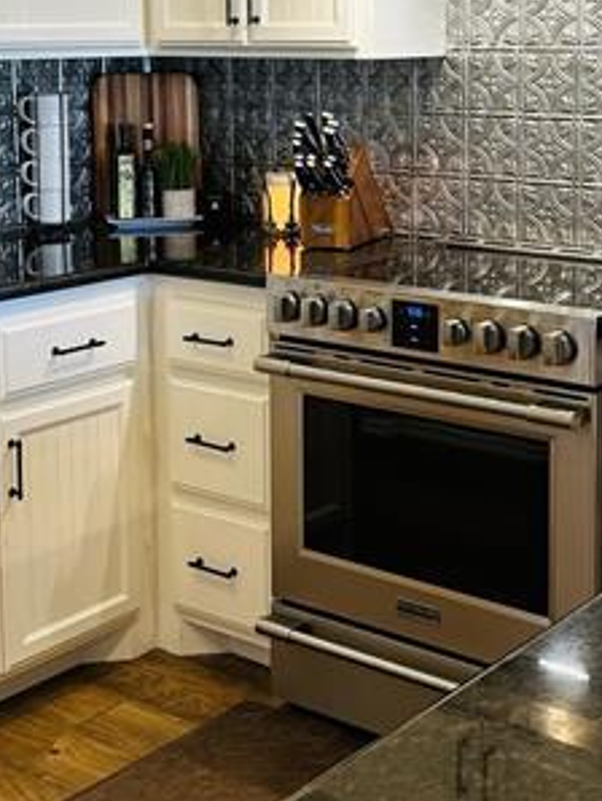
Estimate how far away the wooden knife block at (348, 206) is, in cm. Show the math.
Endpoints: (354, 145), (354, 252)
Physical size ≈ 25.5 cm
Size in the image = 252 − 145 = 107 px
Focal length ≈ 1440 px
Distance from the camera = focal length × physical size / size in the image = 1440 × 25.5 / 107 = 343.2 cm
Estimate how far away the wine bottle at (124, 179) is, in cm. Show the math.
Endpoints: (126, 124), (126, 223)
Physical size ≈ 26.2 cm
Size in the image = 223 − 124 = 99 px
Distance from the camera = focal length × physical size / size in the image = 1440 × 26.2 / 99 = 381.1 cm
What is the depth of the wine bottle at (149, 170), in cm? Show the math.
Endpoints: (148, 123), (148, 218)
Physical size ≈ 25.4 cm
Size in the image = 218 − 123 = 95 px
Distance from the camera = focal length × physical size / size in the image = 1440 × 25.4 / 95 = 385.0 cm
